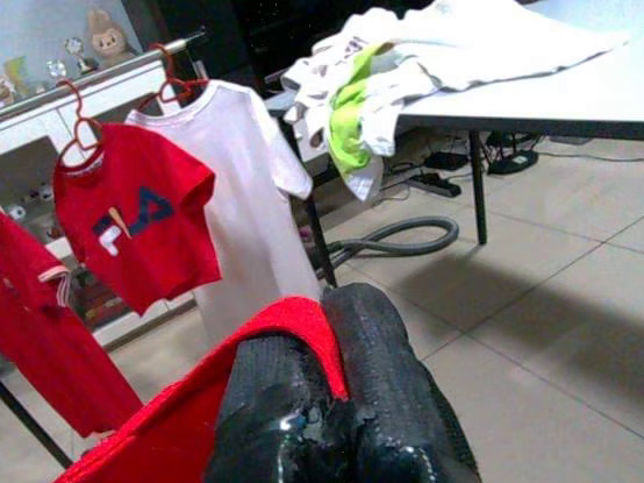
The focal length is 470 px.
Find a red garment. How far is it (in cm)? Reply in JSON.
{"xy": [129, 206], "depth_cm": 91.5}
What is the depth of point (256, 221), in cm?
102.4
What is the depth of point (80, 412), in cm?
101.5
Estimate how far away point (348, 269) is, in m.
1.52
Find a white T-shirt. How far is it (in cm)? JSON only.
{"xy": [224, 128], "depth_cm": 94.0}
